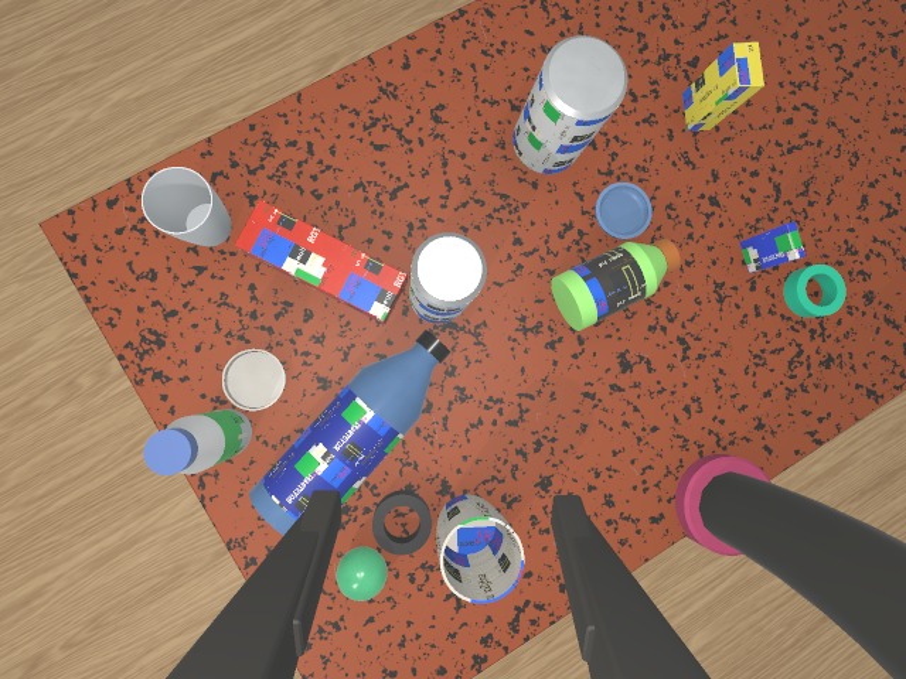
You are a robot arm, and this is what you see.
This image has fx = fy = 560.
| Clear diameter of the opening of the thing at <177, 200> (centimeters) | 5.1 |
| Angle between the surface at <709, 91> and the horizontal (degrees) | 90 |
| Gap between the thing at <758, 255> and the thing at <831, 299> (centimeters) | 3.1 |
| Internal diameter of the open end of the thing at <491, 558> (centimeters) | 5.8 |
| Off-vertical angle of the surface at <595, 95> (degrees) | 90 |
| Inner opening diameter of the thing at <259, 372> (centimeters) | 5.1 |
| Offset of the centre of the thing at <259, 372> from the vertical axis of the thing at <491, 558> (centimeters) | 23.1 |
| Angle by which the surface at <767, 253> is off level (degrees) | 90 |
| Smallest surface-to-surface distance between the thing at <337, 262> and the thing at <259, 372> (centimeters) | 6.9 |
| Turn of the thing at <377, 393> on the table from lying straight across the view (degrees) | 48 |
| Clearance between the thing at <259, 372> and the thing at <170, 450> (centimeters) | 0.4 |
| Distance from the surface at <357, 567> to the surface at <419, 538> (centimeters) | 5.8 |
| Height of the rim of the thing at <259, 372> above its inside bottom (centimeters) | 0.6 |
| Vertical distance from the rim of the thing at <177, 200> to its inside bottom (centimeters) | 7.0 |
